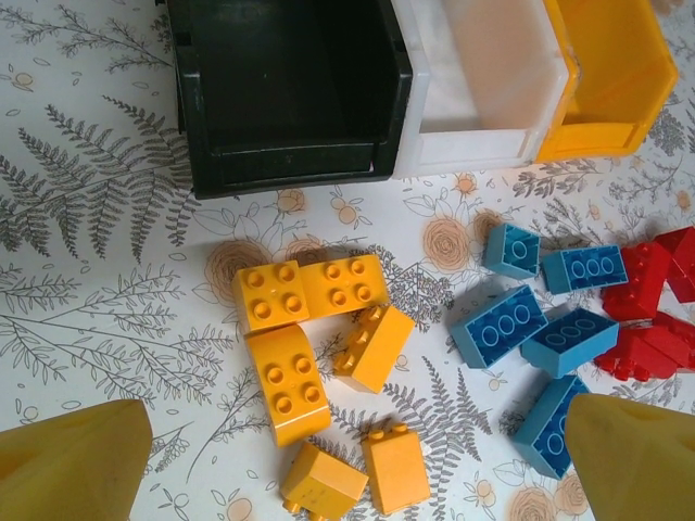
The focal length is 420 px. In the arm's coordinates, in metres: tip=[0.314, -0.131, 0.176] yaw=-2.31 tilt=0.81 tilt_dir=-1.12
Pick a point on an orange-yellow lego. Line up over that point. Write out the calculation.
Orange-yellow lego: pixel (375, 346)
Going straight down, the gripper lands at: (261, 399)
Offset right in the picture ≈ 0.061 m
Offset up in the picture ≈ 0.027 m
Picture right, in the arm's axes = (cos(yaw), sin(yaw)) = (cos(-2.31), sin(-2.31)) = (-0.674, -0.739)
Picture up, in the arm's axes = (-sin(yaw), cos(yaw)) = (0.739, -0.674)
Move = offset right × picture right + offset up × picture up = 0.061 × (-0.674, -0.739) + 0.027 × (0.739, -0.674) = (-0.021, -0.063) m
Target = tip + move = (0.314, -0.131) + (-0.021, -0.063) = (0.293, -0.194) m
Length of the move = √((-0.021)² + (-0.063)²) = 0.066 m
Lined up before the move (within 0.02 m)? 0.066 ≥ 0.02, so no
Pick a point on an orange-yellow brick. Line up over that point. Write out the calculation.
Orange-yellow brick: pixel (280, 352)
Going straight down, the gripper lands at: (261, 399)
Offset right in the picture ≈ 0.010 m
Offset up in the picture ≈ 0.025 m
Picture right, in the arm's axes = (cos(yaw), sin(yaw)) = (cos(-2.31), sin(-2.31)) = (-0.674, -0.739)
Picture up, in the arm's axes = (-sin(yaw), cos(yaw)) = (0.739, -0.674)
Move = offset right × picture right + offset up × picture up = 0.010 × (-0.674, -0.739) + 0.025 × (0.739, -0.674) = (0.012, -0.024) m
Target = tip + move = (0.314, -0.131) + (0.012, -0.024) = (0.326, -0.155) m
Length of the move = √(0.012² + (-0.024)²) = 0.027 m
Lined up before the move (within 0.02 m)? 0.027 ≥ 0.02, so no
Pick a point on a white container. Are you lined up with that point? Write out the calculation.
White container: pixel (491, 75)
Going straight down, the gripper lands at: (261, 399)
Offset right in the picture ≈ 0.162 m
Offset up in the picture ≈ 0.233 m
Picture right, in the arm's axes = (cos(yaw), sin(yaw)) = (cos(-2.31), sin(-2.31)) = (-0.674, -0.739)
Picture up, in the arm's axes = (-sin(yaw), cos(yaw)) = (0.739, -0.674)
Move = offset right × picture right + offset up × picture up = 0.162 × (-0.674, -0.739) + 0.233 × (0.739, -0.674) = (0.063, -0.277) m
Target = tip + move = (0.314, -0.131) + (0.063, -0.277) = (0.377, -0.408) m
Length of the move = √(0.063² + (-0.277)²) = 0.284 m
Lined up (within 0.02 m)? 0.284 ≥ 0.02, so no
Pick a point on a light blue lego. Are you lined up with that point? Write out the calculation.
Light blue lego: pixel (505, 322)
Going straight down, the gripper lands at: (261, 399)
Offset right in the picture ≈ 0.164 m
Offset up in the picture ≈ 0.045 m
Picture right, in the arm's axes = (cos(yaw), sin(yaw)) = (cos(-2.31), sin(-2.31)) = (-0.674, -0.739)
Picture up, in the arm's axes = (-sin(yaw), cos(yaw)) = (0.739, -0.674)
Move = offset right × picture right + offset up × picture up = 0.164 × (-0.674, -0.739) + 0.045 × (0.739, -0.674) = (-0.077, -0.152) m
Target = tip + move = (0.314, -0.131) + (-0.077, -0.152) = (0.237, -0.283) m
Length of the move = √((-0.077)² + (-0.152)²) = 0.170 m
Lined up (within 0.02 m)? 0.170 ≥ 0.02, so no
